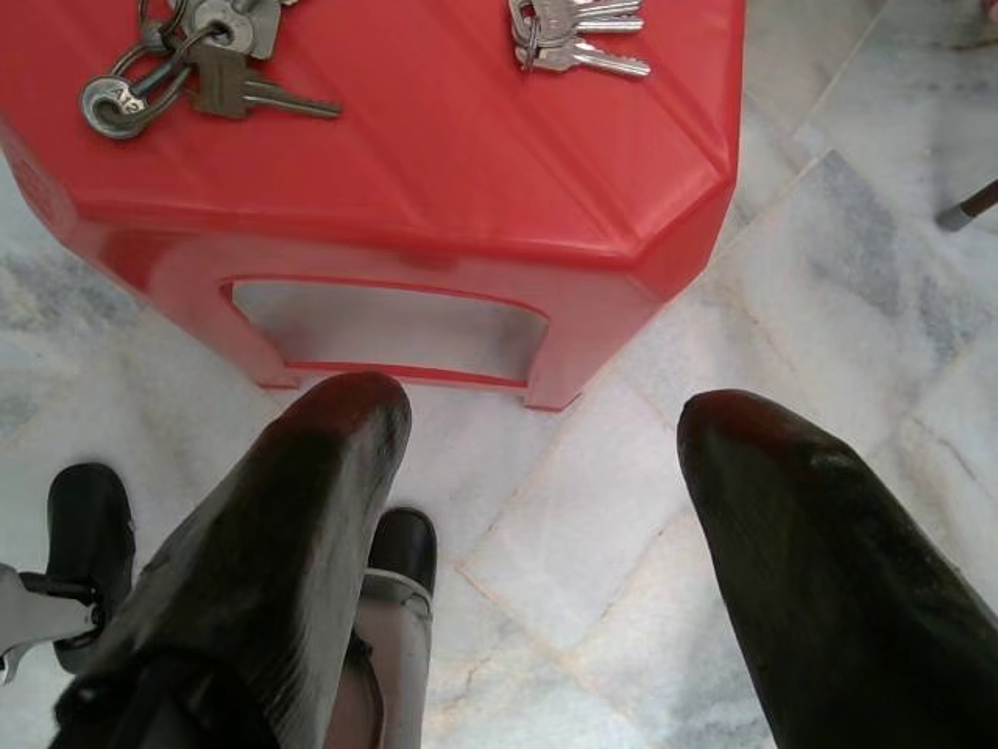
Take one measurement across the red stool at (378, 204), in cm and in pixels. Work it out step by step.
Physical size ≈ 26.9 cm
Opposite edges: (30, 204), (727, 204)
Size in pixels = 727 − 30 = 697 px
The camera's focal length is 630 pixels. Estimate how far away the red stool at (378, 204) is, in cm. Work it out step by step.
Distance = focal length × physical size / size in pixels = 630 × 26.9 / 697 = 24.3 cm
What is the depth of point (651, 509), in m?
0.668
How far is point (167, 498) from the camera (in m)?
0.630
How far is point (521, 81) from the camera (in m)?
0.227
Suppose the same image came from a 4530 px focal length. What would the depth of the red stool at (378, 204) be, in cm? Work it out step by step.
Distance = focal length × physical size / size in pixels = 4530 × 26.9 / 697 = 174.8 cm
